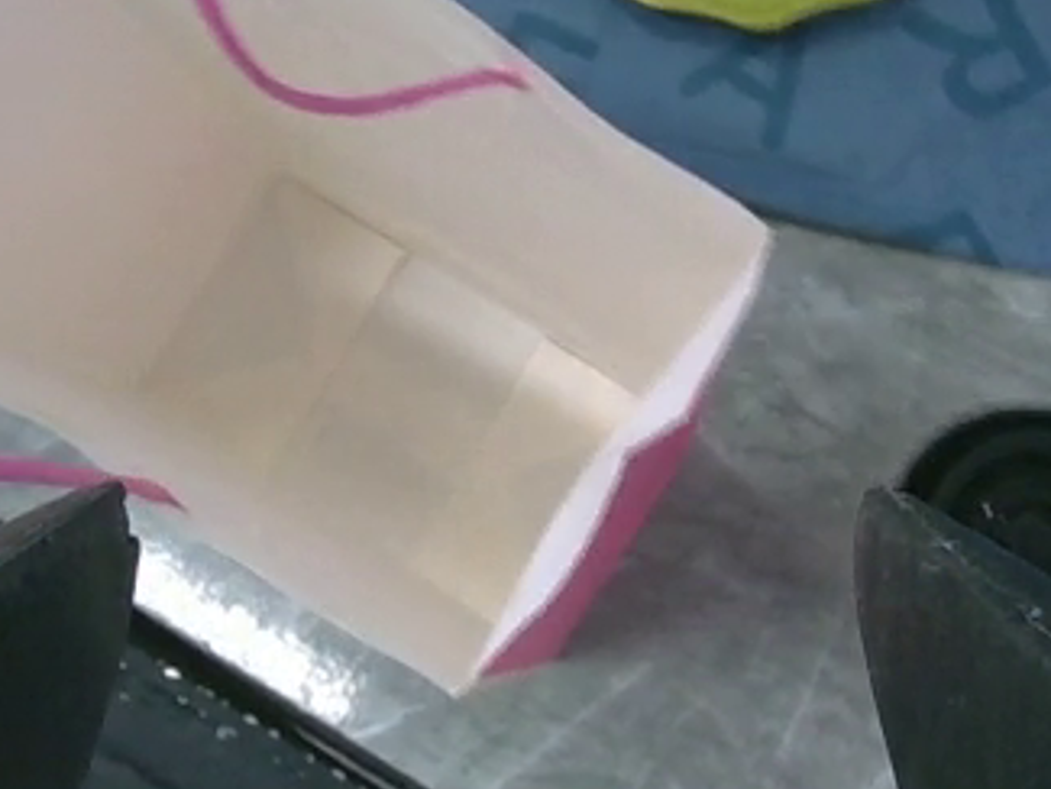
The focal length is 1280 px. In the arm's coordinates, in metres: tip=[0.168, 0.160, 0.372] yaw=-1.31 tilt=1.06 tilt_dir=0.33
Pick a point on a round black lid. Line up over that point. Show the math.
Round black lid: at (1042, 483)
Spot straight below the gripper: (572, 552)
Gap right in the picture ≈ 0.132 m
Gap up in the picture ≈ 0.026 m
Picture right, in the arm's axes = (cos(yaw), sin(yaw)) = (cos(-1.31), sin(-1.31)) = (0.258, -0.966)
Picture up, in the arm's axes = (-sin(yaw), cos(yaw)) = (0.966, 0.258)
Move = gap right × picture right + gap up × picture up = 0.132 × (0.258, -0.966) + 0.026 × (0.966, 0.258) = (0.059, -0.121) m
Goal = tip + move = (0.168, 0.160) + (0.059, -0.121) = (0.227, 0.039) m
Distance to move = √(0.059² + (-0.121)²) = 0.135 m
Already lined up (within 0.02 m)? 0.135 ≥ 0.02, so no
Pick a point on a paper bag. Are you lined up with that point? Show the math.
Paper bag: at (179, 179)
Spot straight below the gripper: (572, 552)
Gap right in the picture ≈ -0.163 m
Gap up in the picture ≈ 0.143 m
Picture right, in the arm's axes = (cos(yaw), sin(yaw)) = (cos(-1.31), sin(-1.31)) = (0.258, -0.966)
Picture up, in the arm's axes = (-sin(yaw), cos(yaw)) = (0.966, 0.258)
Move = gap right × picture right + gap up × picture up = -0.163 × (0.258, -0.966) + 0.143 × (0.966, 0.258) = (0.096, 0.194) m
Goal = tip + move = (0.168, 0.160) + (0.096, 0.194) = (0.264, 0.354) m
Distance to move = √(0.096² + 0.194²) = 0.216 m
Lined up (within 0.02 m)? 0.216 ≥ 0.02, so no
